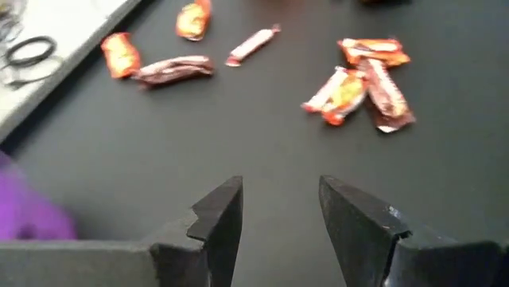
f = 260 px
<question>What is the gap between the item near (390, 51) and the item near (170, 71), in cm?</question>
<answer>Around 16.3 cm.</answer>
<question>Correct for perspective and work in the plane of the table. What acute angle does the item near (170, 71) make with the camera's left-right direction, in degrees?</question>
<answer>Around 12 degrees.</answer>
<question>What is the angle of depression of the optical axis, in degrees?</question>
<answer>Around 60 degrees.</answer>
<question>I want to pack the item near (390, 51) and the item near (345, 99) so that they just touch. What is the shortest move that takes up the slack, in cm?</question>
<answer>Around 1.5 cm.</answer>
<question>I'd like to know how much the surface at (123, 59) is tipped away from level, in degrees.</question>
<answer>Around 17 degrees.</answer>
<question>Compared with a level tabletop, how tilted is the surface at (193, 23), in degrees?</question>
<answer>Around 23 degrees.</answer>
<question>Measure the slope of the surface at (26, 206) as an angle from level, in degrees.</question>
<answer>Around 71 degrees.</answer>
